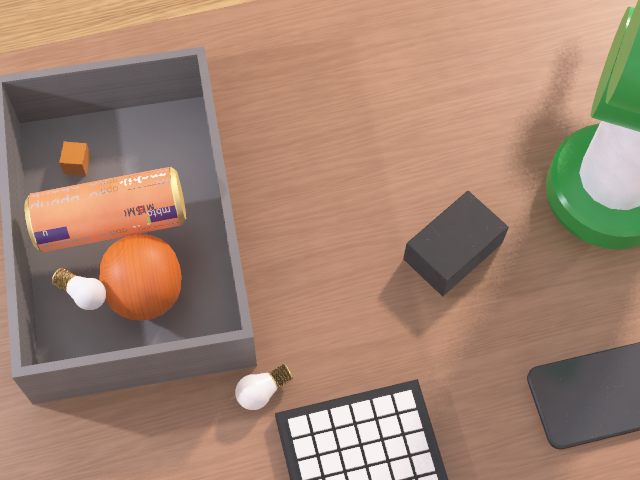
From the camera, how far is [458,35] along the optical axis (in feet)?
3.66

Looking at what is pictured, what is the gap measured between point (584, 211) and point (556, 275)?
6.5 centimetres

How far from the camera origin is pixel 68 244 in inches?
36.64

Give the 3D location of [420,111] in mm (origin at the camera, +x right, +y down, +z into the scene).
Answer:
(102, -130, 1072)

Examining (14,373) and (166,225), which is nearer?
(14,373)

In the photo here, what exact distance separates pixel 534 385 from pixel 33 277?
468 mm

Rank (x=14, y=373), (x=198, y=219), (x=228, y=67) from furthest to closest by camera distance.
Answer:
(x=228, y=67) → (x=198, y=219) → (x=14, y=373)

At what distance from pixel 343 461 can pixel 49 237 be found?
1.047 feet

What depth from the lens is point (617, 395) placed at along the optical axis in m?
0.94

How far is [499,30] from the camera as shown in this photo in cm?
111.8

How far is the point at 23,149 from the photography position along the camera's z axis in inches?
41.01

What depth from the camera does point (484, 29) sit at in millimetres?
1118

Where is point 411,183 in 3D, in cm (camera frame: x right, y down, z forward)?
(9.0, -5.5, 103.6)

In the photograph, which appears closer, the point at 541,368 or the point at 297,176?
the point at 541,368

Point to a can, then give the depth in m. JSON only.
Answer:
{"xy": [105, 209], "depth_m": 0.916}

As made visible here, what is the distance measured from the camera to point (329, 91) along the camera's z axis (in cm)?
108.1

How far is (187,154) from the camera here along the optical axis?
1042 mm

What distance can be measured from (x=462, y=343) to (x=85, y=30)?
123.2cm

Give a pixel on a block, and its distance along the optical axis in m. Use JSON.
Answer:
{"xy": [74, 158], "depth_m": 1.013}
